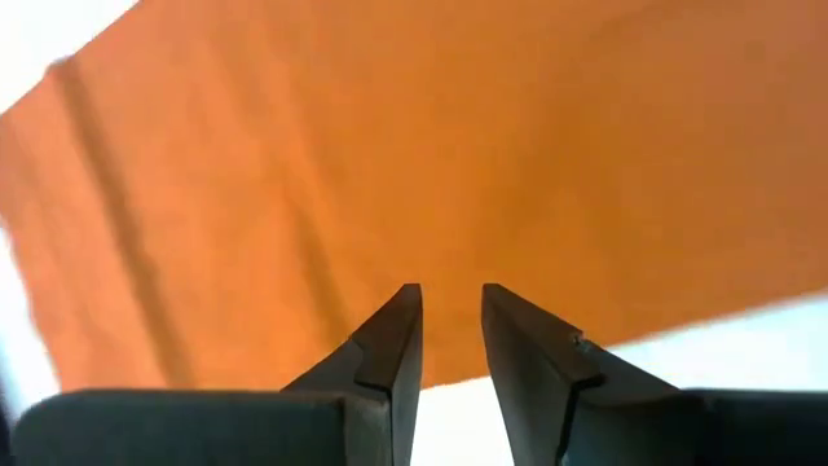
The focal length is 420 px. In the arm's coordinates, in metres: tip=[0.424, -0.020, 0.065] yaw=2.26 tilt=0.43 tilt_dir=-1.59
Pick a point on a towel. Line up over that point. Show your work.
Towel: at (388, 168)
Where the gripper would land: (496, 272)
Offset right in the picture: about -0.047 m
Offset up in the picture: about 0.044 m
Picture right, in the arm's axes = (cos(yaw), sin(yaw)) = (cos(2.26), sin(2.26)) = (-0.636, 0.772)
Picture up, in the arm's axes = (-sin(yaw), cos(yaw)) = (-0.772, -0.636)
Move = offset right * picture right + offset up * picture up = -0.047 * (-0.636, 0.772) + 0.044 * (-0.772, -0.636) = (-0.004, -0.064) m
Target = tip + move = (0.424, -0.020) + (-0.004, -0.064) = (0.420, -0.084) m
Length of the move = sqrt((-0.004)^2 + (-0.064)^2) = 0.064 m
Already lined up (within 0.02 m)? 0.064 >= 0.02, so no
